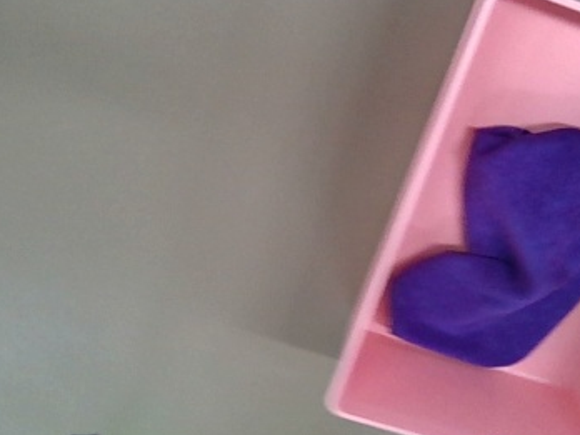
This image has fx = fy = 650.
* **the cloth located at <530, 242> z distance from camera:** 455 mm.
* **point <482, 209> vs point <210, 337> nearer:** Point <482, 209>.
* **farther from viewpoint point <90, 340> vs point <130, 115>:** Point <90, 340>.
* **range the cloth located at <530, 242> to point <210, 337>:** 291 mm.
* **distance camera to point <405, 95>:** 455 mm.
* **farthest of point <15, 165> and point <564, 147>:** Point <15, 165>.
